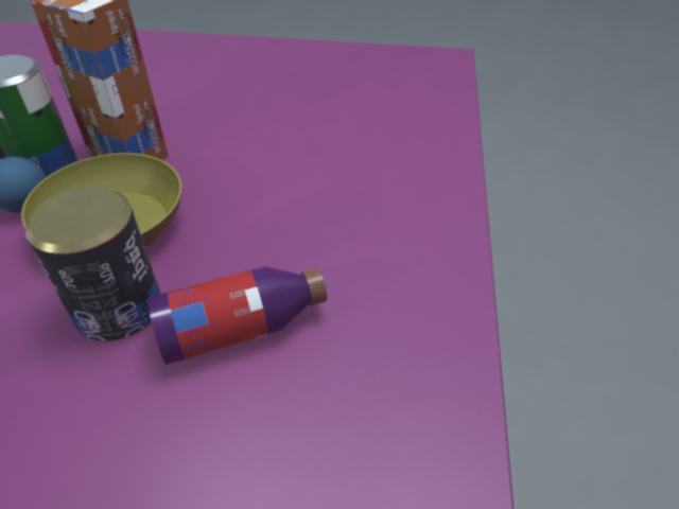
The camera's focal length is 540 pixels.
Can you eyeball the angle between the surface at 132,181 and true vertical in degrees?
39
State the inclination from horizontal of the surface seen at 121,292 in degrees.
90
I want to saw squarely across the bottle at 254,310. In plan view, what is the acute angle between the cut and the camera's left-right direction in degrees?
69
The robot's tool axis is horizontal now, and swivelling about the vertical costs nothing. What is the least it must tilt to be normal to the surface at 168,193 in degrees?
37
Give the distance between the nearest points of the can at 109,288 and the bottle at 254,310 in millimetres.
7
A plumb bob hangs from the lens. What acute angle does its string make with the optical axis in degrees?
45
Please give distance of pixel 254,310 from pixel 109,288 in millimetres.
109
